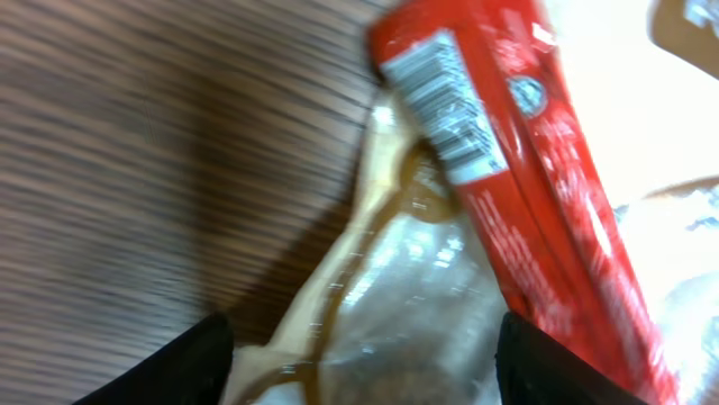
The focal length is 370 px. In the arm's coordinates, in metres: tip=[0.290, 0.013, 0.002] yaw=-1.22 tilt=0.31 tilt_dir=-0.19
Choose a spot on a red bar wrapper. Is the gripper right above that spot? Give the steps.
Red bar wrapper: pixel (465, 51)
Going straight down, the gripper lands at: (351, 314)
Offset right in the image ≈ 0.024 m
Offset up in the image ≈ 0.070 m
Image right, in the arm's axes = (cos(yaw), sin(yaw)) = (cos(-1.22), sin(-1.22)) = (0.344, -0.939)
Image up, in the arm's axes = (-sin(yaw), cos(yaw)) = (0.939, 0.344)
Move = offset right · image right + offset up · image up = 0.024 · (0.344, -0.939) + 0.070 · (0.939, 0.344) = (0.074, 0.002) m
New position = tip + move = (0.290, 0.013) + (0.074, 0.002) = (0.364, 0.015) m
Distance to move = √(0.074² + 0.002²) = 0.074 m
Lined up (within 0.02 m)? 0.074 ≥ 0.02, so no
